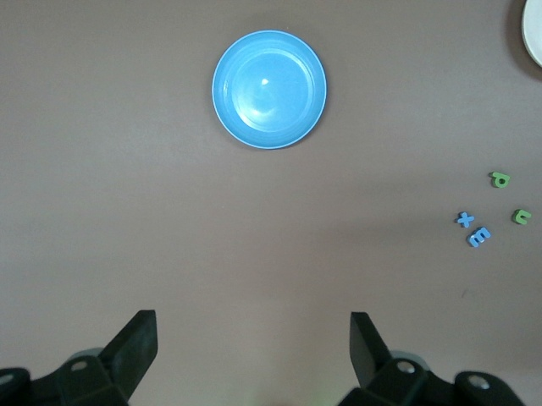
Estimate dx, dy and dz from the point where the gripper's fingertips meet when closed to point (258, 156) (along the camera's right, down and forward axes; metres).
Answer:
(-0.018, -0.157, 0.448)

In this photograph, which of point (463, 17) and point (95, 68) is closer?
point (463, 17)

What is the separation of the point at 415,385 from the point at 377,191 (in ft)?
1.79

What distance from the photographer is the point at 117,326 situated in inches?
26.82

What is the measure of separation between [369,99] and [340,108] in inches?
2.11

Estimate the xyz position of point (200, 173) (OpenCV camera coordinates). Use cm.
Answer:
(-13.9, -6.2, 62.2)

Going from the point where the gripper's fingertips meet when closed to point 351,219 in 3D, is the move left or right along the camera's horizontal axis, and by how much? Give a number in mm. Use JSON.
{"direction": "right", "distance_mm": 159}

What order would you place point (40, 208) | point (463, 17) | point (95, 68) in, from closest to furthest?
1. point (463, 17)
2. point (95, 68)
3. point (40, 208)

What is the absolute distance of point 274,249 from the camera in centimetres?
64.0

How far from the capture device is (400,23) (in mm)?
566

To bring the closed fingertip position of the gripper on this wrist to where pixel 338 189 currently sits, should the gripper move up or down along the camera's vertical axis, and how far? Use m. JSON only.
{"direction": "up", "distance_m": 0.095}

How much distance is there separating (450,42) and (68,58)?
2.254ft

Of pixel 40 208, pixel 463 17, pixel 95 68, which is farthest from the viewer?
pixel 40 208

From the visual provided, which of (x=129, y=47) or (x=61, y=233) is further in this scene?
(x=61, y=233)

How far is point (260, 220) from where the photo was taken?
24.88 inches

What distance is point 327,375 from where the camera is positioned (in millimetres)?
678

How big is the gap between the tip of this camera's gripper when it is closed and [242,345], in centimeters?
56.1

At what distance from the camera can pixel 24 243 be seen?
0.66 m

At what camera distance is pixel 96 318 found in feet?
2.23

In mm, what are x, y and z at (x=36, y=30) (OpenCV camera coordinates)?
(-431, -320, 594)

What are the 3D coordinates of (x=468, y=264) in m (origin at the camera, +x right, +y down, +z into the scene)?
(0.376, 0.111, 0.629)

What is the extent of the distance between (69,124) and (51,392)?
2.116 ft

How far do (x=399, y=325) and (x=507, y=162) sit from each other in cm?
36.9

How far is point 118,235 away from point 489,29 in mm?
777

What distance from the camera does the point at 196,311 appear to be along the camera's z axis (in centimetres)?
66.9

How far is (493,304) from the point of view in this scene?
0.64 metres
